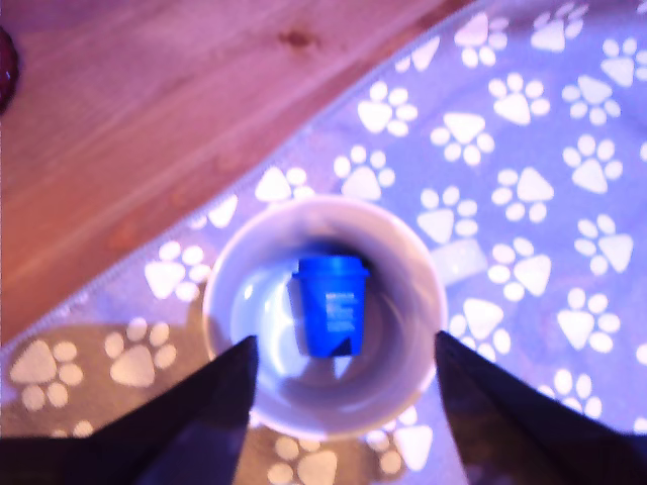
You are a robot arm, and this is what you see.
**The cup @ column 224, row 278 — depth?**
about 15.8 cm

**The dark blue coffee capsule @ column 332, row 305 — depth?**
about 19.4 cm

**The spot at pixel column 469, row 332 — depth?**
about 22.8 cm

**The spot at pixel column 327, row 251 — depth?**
about 20.3 cm

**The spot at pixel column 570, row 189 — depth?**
about 24.7 cm

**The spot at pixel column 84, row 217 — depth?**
about 24.0 cm

